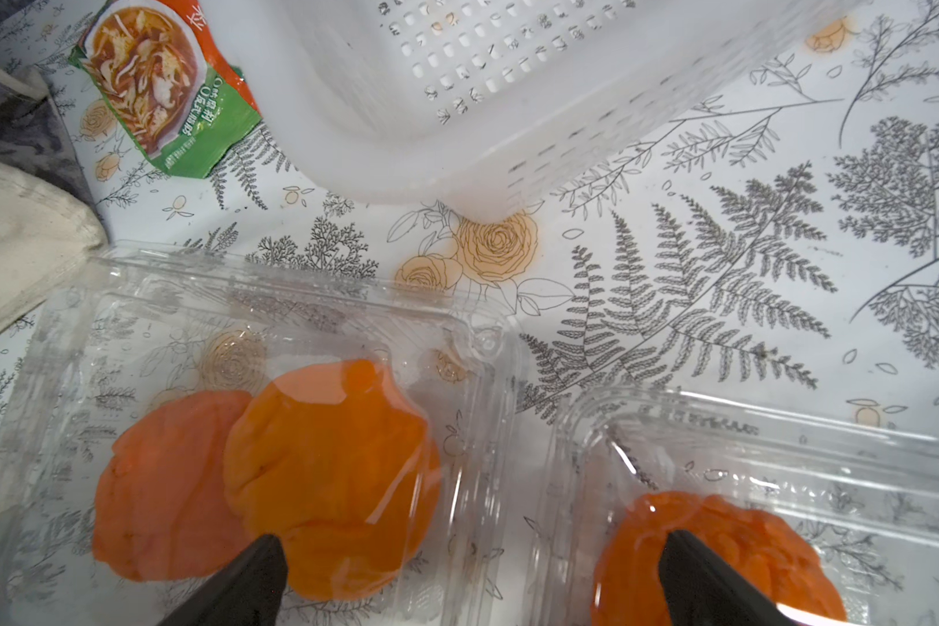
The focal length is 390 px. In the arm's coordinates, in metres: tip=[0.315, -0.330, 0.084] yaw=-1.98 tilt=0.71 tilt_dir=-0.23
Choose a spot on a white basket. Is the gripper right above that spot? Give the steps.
White basket: pixel (456, 92)
Spot straight below the gripper: (495, 497)
Gap right in the image ≈ -0.015 m
Gap up in the image ≈ 0.183 m
Image right, in the arm's axes = (cos(yaw), sin(yaw)) = (cos(-1.98), sin(-1.98)) = (-0.398, -0.917)
Image up, in the arm's axes = (-sin(yaw), cos(yaw)) = (0.917, -0.398)
Move = gap right × image right + gap up × image up = -0.015 × (-0.398, -0.917) + 0.183 × (0.917, -0.398) = (0.174, -0.059) m
New position = tip + move = (0.315, -0.330) + (0.174, -0.059) = (0.489, -0.389) m
Distance to move = √(0.174² + (-0.059)²) = 0.184 m
Lined up (within 0.02 m)? 0.184 ≥ 0.02, so no
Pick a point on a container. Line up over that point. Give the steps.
Container: pixel (128, 343)
Spot straight below the gripper: (495, 497)
Gap right in the image ≈ -0.200 m
Gap up in the image ≈ 0.070 m
Image right, in the arm's axes = (cos(yaw), sin(yaw)) = (cos(-1.98), sin(-1.98)) = (-0.398, -0.917)
Image up, in the arm's axes = (-sin(yaw), cos(yaw)) = (0.917, -0.398)
Move = gap right × image right + gap up × image up = -0.200 × (-0.398, -0.917) + 0.070 × (0.917, -0.398) = (0.144, 0.156) m
New position = tip + move = (0.315, -0.330) + (0.144, 0.156) = (0.459, -0.174) m
Distance to move = √(0.144² + 0.156²) = 0.212 m
Lined up already (within 0.02 m)? 0.212 ≥ 0.02, so no
